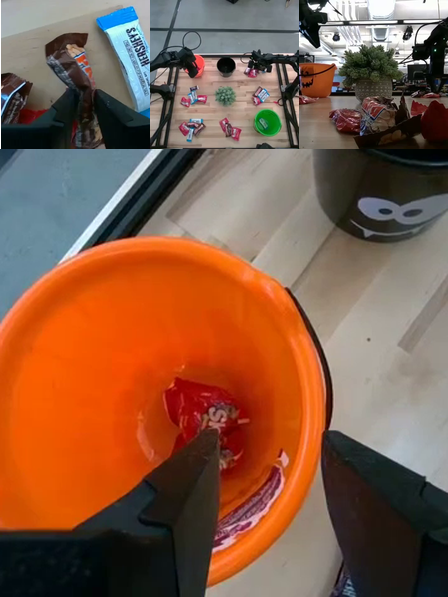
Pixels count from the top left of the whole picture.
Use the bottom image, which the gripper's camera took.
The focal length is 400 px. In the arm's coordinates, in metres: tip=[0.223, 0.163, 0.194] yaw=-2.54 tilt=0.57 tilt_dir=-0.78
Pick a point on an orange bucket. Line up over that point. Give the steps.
Orange bucket: pixel (57, 336)
Going straight down, the gripper lands at: (279, 453)
Error right in the image ≈ -0.120 m
Error up in the image ≈ 0.064 m
Image right, in the arm's axes = (cos(yaw), sin(yaw)) = (cos(-2.54), sin(-2.54)) = (-0.824, -0.566)
Image up, in the arm's axes = (-sin(yaw), cos(yaw)) = (0.566, -0.824)
Move = error right × image right + error up × image up = -0.120 × (-0.824, -0.566) + 0.064 × (0.566, -0.824) = (0.135, 0.015) m
New position = tip + move = (0.223, 0.163) + (0.135, 0.015) = (0.358, 0.178) m
Length of the move = √(0.135² + 0.015²) = 0.136 m
Lined up before moving (within 0.02 m)? 0.136 ≥ 0.02, so no
